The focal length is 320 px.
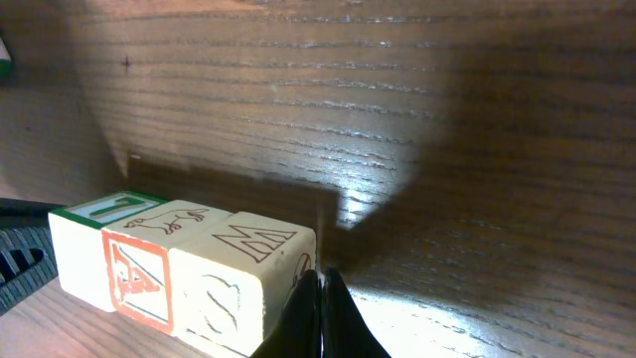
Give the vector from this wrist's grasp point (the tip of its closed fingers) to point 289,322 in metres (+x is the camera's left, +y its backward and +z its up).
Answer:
(0.005, 0.032, 0.006)

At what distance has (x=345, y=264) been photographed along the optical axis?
0.098 meters

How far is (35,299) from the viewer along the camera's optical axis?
0.198 metres

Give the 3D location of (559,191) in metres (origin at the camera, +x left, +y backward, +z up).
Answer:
(-0.055, -0.071, -0.003)

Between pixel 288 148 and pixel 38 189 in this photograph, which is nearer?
pixel 288 148

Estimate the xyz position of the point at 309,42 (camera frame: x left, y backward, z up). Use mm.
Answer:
(1, -88, 37)

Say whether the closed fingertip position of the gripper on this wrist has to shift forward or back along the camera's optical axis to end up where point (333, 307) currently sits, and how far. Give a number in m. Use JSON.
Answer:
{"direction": "back", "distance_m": 0.026}

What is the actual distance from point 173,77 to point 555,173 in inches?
4.52

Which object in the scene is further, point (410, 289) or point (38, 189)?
point (38, 189)

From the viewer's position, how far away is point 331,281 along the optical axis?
0.268 ft

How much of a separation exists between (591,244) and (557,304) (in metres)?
0.017

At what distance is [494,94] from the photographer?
0.238 ft

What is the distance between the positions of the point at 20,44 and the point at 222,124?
0.117 meters

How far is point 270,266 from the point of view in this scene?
0.082 meters

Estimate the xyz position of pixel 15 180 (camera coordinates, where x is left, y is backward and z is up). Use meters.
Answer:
(0.164, -0.174, -0.002)

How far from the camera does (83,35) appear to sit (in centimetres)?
12.5

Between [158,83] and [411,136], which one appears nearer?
[411,136]

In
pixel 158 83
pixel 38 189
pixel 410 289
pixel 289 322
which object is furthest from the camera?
pixel 38 189

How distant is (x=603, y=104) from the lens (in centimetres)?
6.5

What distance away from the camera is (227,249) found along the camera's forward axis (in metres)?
0.088

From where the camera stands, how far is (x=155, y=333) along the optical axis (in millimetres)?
151

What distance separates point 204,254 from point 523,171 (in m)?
0.081

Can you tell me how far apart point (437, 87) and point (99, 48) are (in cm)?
12.5

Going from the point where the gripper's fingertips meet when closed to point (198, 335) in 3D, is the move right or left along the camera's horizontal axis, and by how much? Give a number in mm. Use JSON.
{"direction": "left", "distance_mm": 33}

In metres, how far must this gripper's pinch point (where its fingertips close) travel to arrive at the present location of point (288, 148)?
0.044

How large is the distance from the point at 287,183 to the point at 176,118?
0.049 metres

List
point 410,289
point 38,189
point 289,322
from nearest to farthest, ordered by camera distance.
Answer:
point 289,322 → point 410,289 → point 38,189
